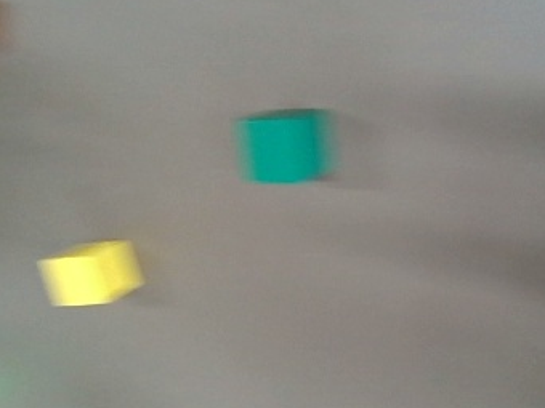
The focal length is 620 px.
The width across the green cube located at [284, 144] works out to 2.8in.
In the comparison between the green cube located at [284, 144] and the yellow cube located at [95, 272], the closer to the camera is the green cube.
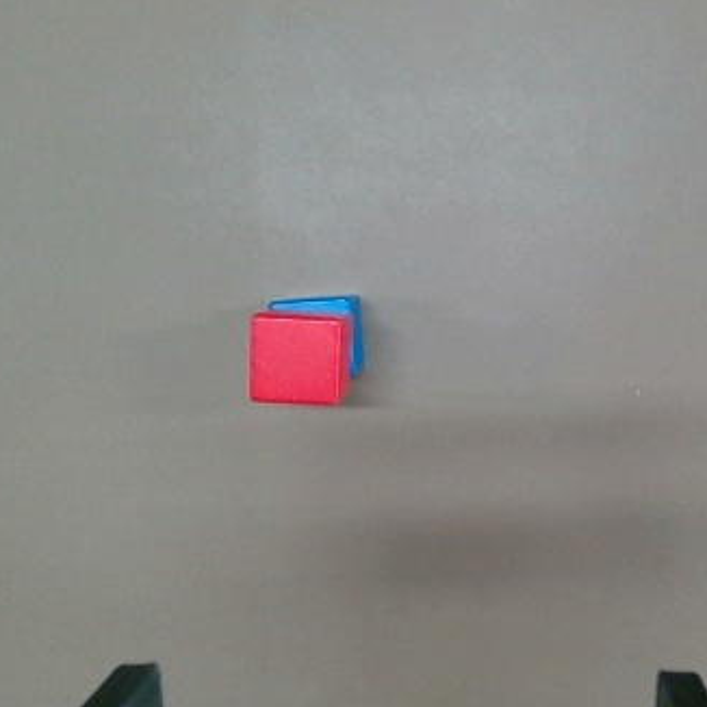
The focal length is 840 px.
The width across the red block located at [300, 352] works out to 2.1in.
